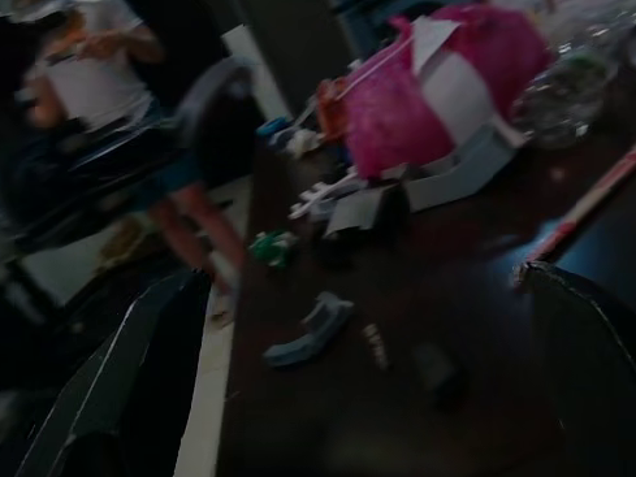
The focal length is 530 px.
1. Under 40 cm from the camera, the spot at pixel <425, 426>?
yes
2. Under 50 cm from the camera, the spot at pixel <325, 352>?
yes
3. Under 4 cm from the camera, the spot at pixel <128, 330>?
no
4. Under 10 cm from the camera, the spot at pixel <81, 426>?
yes
